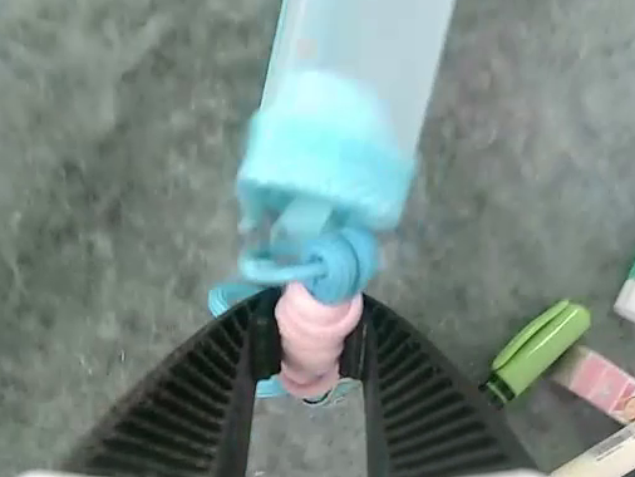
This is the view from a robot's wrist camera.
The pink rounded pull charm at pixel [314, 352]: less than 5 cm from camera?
no
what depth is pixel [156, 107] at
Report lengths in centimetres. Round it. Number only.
20
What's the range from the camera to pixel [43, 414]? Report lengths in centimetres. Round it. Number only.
20
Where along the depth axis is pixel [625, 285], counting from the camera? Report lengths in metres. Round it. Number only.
0.21
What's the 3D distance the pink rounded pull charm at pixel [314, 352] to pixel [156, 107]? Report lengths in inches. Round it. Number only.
5
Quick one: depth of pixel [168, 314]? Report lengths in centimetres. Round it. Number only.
20
